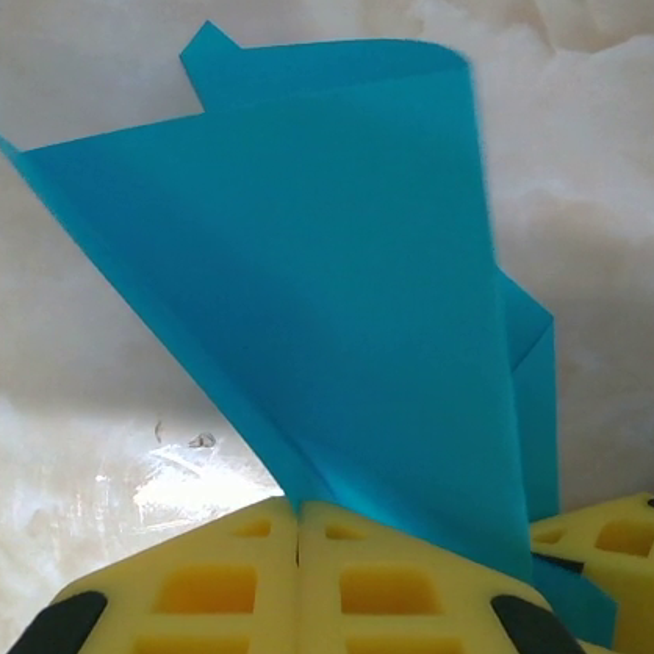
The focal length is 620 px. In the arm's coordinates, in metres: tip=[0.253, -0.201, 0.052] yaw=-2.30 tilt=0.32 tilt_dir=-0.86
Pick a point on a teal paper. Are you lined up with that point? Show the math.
Teal paper: at (321, 269)
Where the gripper would land: (296, 491)
Gap right in the picture ~ 0.006 m
Gap up in the picture ~ 0.037 m
Picture right, in the arm's axes = (cos(yaw), sin(yaw)) = (cos(-2.30), sin(-2.30)) = (-0.666, -0.746)
Picture up, in the arm's axes = (-sin(yaw), cos(yaw)) = (0.746, -0.666)
Move = gap right * picture right + gap up * picture up = 0.006 * (-0.666, -0.746) + 0.037 * (0.746, -0.666) = (0.024, -0.029) m
Target = tip + move = (0.253, -0.201) + (0.024, -0.029) = (0.277, -0.230) m
Length of the move = sqrt(0.024**2 + (-0.029)**2) = 0.038 m
Lined up (within 0.02 m)? 0.038 >= 0.02, so no
